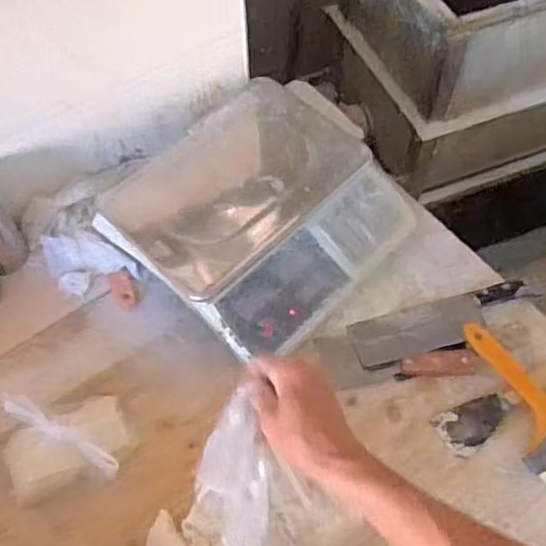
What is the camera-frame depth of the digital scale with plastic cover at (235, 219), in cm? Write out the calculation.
Opposite edges: (177, 295), (344, 128)
Physical span across the line of sight ≈ 32.3 cm
Span in the image = √((344 - 177)² + (295 - 128)²) = 236 px
Focal length ≈ 610 px
Depth = focal length · physical span / span in the image = 610 · 32.3 / 236 = 83.5 cm
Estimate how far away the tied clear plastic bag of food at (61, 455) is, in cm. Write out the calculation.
Opposite edges: (5, 446), (130, 446)
Physical span across the line of sight ≈ 14.7 cm
Span in the image = 130 - 5 = 125 px
Depth = focal length · physical span / span in the image = 610 · 14.7 / 125 = 71.7 cm
